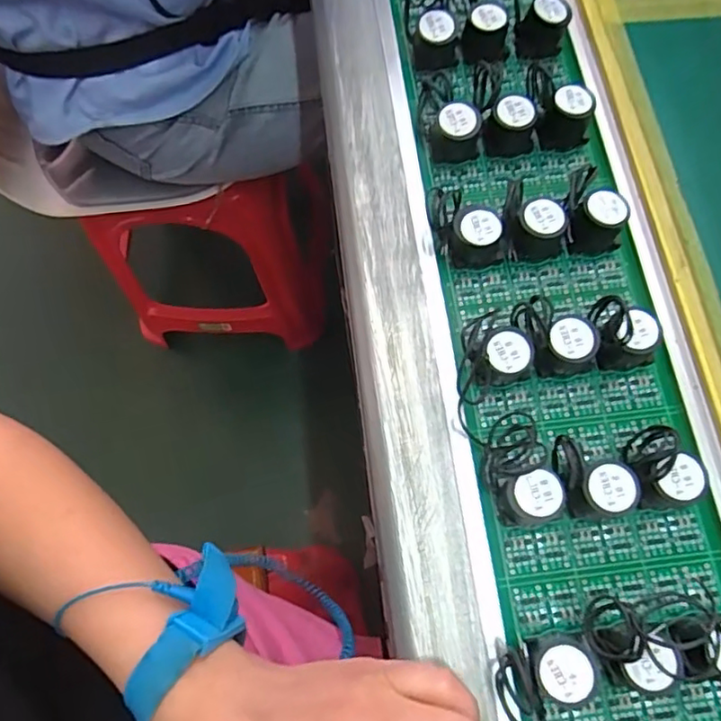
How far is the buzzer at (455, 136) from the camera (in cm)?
32.7
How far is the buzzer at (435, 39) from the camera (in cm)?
34.7
